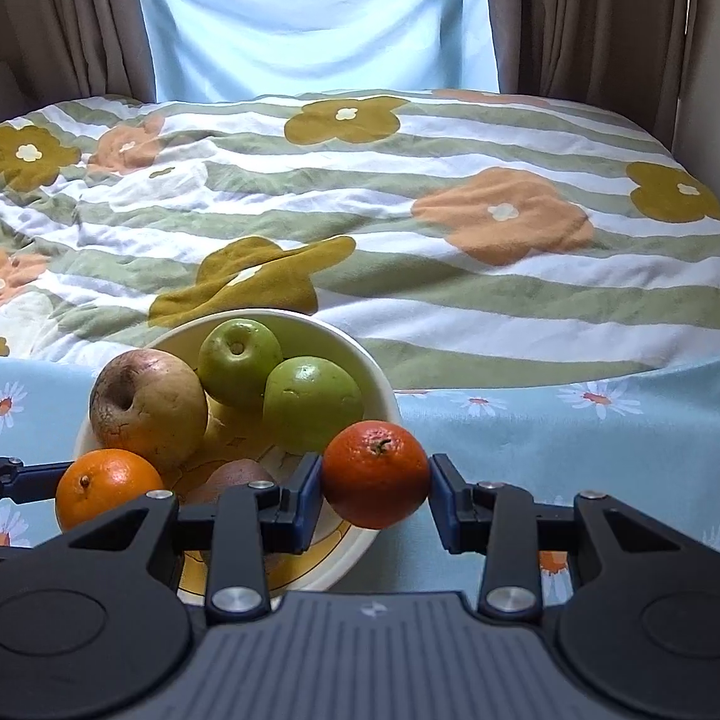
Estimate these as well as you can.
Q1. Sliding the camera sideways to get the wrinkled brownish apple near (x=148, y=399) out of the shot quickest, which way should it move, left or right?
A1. right

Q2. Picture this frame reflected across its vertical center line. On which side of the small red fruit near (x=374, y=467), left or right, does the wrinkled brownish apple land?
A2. right

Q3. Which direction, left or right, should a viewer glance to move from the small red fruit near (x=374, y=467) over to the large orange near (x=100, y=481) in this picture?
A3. left

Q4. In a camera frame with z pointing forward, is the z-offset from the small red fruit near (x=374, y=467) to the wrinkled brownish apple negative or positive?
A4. positive

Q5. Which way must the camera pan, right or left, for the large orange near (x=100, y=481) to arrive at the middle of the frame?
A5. left

